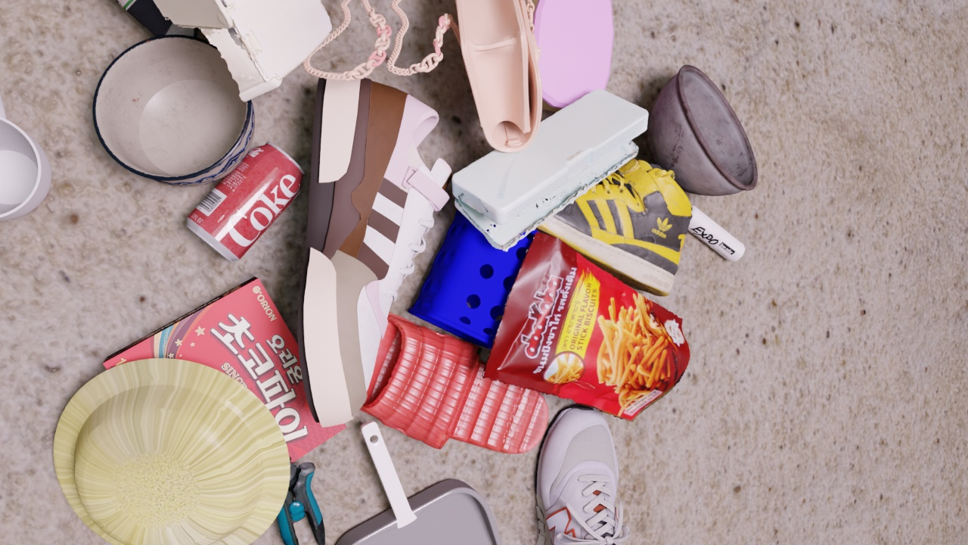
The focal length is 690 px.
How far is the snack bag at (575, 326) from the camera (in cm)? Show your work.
Opposite edges: (506, 302), (688, 362)
Actual span ~ 18.2 cm
Span in pixels = sqrt((688 - 506)**2 + (362 - 302)**2) = 192 px
Depth = focal length * actual span / span in pixels = 690 * 18.2 / 192 = 65.4 cm
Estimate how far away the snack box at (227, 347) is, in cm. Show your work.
Opposite edges: (207, 302), (298, 460)
Actual span ~ 15.6 cm
Span in pixels = sqrt((298 - 207)**2 + (460 - 302)**2) = 182 px
Depth = focal length * actual span / span in pixels = 690 * 15.6 / 182 = 59.1 cm
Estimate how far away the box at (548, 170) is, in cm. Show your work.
Opposite edges: (468, 220), (630, 103)
Actual span ~ 18.0 cm
Span in pixels = sqrt((630 - 468)**2 + (220 - 103)**2) = 200 px
Depth = focal length * actual span / span in pixels = 690 * 18.0 / 200 = 62.1 cm
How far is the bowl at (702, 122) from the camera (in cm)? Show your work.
Opposite edges: (698, 69), (698, 195)
Actual span ~ 13.3 cm
Span in pixels = 195 - 69 = 126 px
Depth = focal length * actual span / span in pixels = 690 * 13.3 / 126 = 72.8 cm
